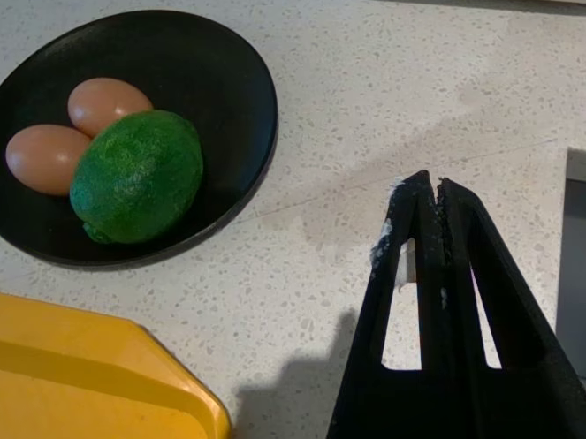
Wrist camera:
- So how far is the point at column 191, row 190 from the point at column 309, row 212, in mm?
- 75 mm
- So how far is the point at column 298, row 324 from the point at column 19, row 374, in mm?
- 163 mm
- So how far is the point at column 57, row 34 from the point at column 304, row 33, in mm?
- 193 mm
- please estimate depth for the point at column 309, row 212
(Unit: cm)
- 37.9 cm
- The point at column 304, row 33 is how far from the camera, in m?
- 0.446 m
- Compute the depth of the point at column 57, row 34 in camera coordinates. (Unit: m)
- 0.477 m
